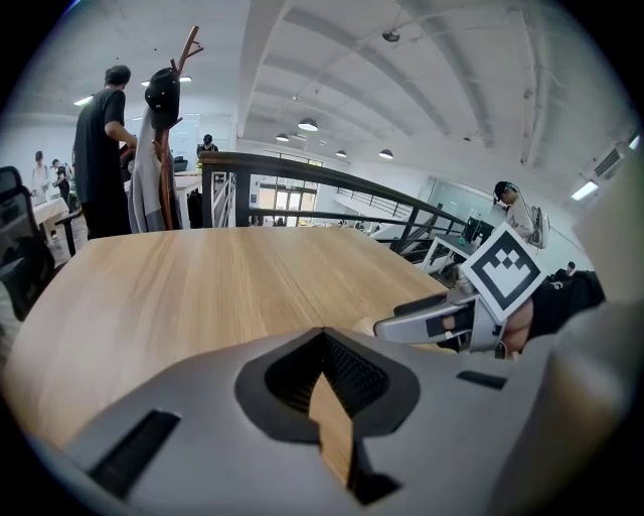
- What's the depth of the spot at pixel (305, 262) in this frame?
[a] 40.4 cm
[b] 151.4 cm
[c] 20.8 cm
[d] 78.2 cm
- [a]
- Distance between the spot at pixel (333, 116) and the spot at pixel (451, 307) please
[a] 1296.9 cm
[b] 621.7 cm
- [b]
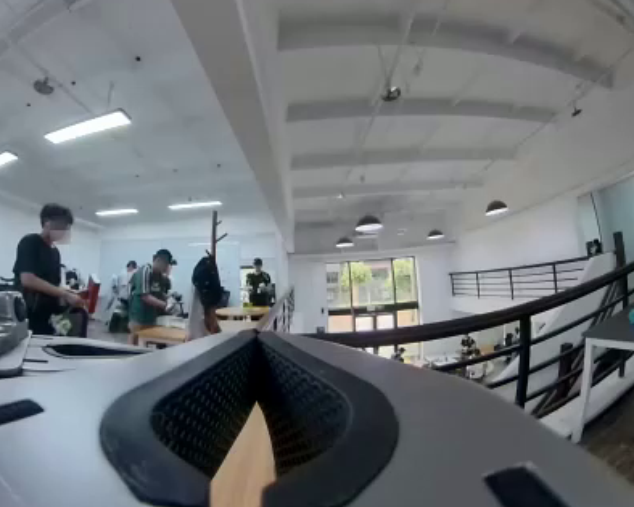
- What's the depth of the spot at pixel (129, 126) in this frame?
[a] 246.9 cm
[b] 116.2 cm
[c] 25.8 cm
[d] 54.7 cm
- [a]
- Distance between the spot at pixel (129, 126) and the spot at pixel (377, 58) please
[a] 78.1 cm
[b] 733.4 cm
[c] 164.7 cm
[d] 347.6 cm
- [d]
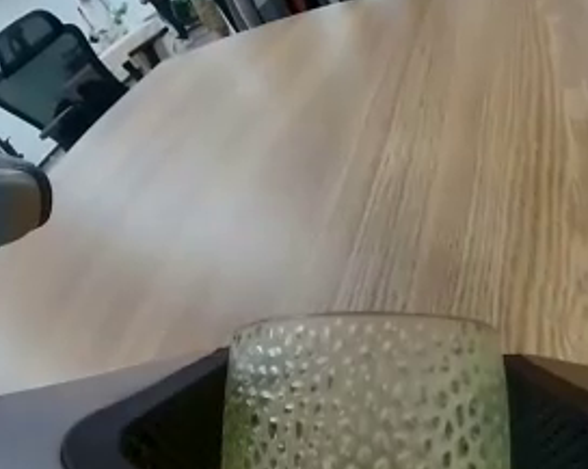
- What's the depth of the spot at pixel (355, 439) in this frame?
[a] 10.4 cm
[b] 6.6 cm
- [b]
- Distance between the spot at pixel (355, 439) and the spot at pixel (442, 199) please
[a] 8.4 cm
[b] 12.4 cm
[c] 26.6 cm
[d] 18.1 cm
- [b]
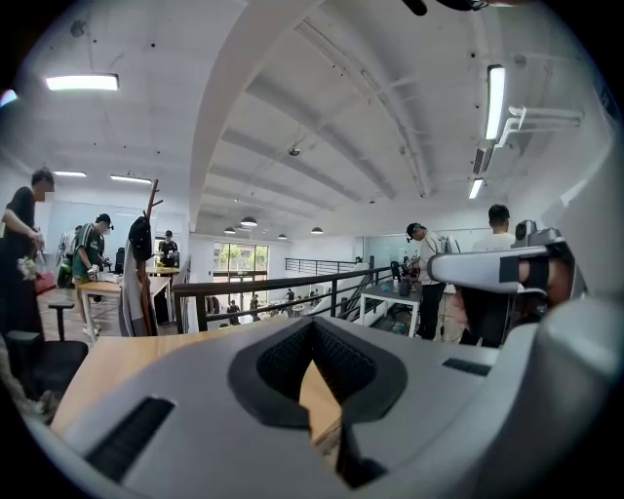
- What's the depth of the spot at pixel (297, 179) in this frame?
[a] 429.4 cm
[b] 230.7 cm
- [a]
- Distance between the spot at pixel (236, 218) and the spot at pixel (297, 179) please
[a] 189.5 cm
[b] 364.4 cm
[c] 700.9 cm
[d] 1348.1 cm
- [b]
